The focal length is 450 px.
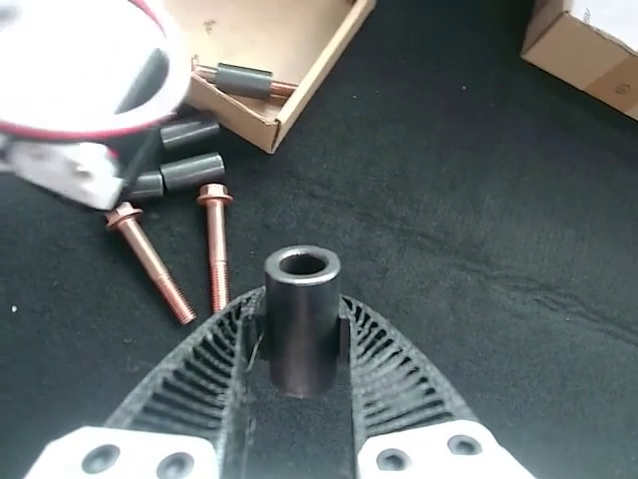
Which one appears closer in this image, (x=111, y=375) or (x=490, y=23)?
(x=111, y=375)

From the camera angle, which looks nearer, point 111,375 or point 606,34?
point 111,375

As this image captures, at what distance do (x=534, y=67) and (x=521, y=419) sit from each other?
30.3cm

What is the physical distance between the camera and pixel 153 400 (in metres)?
0.089

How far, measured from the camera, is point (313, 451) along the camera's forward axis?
26.1 cm

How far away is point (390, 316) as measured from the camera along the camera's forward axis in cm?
30.0

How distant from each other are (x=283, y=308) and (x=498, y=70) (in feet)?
1.211

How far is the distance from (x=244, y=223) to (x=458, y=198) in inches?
6.42

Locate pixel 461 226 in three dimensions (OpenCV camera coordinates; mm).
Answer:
(108, -6, 336)

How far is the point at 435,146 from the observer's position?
14.02 inches

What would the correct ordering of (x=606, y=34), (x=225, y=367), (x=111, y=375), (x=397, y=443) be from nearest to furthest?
(x=397, y=443), (x=225, y=367), (x=111, y=375), (x=606, y=34)

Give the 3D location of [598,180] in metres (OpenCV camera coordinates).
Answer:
(0.239, -0.045, 0.383)

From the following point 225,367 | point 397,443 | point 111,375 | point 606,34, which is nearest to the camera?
point 397,443

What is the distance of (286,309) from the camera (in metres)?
0.116

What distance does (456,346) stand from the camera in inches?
11.93

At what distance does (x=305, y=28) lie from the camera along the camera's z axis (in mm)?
360

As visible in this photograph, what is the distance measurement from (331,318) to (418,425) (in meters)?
0.040

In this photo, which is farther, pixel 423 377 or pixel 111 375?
pixel 111 375

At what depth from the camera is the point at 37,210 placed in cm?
27.1

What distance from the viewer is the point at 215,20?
34.1cm

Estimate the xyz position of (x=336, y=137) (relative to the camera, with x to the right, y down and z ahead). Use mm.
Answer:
(16, -72, 338)

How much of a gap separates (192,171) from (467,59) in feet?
0.857

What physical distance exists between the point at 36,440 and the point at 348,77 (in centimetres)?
31.3
